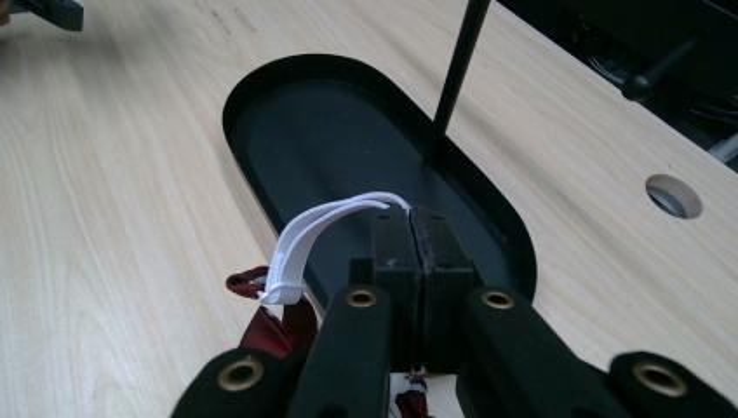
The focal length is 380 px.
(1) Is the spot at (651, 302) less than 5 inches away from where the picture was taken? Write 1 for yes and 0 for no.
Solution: 0
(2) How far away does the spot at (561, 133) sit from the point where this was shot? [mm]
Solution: The depth is 369 millimeters.
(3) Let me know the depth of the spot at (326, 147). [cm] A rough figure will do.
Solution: Around 33 centimeters.
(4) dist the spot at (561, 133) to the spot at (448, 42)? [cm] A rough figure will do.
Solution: Best guess: 16 centimeters.
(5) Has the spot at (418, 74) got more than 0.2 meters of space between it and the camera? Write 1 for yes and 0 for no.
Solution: 1
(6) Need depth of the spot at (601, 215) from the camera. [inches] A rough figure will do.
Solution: Its depth is about 12 inches.
